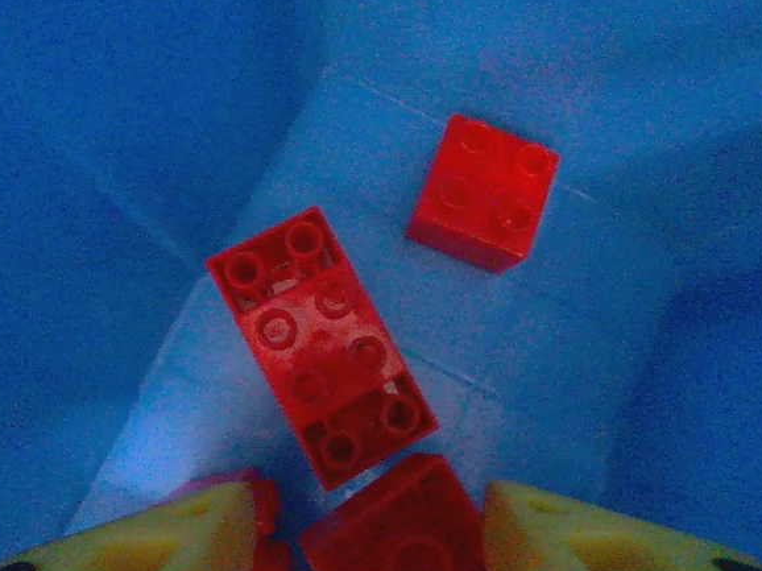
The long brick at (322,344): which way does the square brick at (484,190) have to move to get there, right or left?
left
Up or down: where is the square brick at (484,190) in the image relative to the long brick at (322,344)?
up
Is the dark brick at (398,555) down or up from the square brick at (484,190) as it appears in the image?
down
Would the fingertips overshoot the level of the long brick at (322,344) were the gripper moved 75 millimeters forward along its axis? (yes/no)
yes
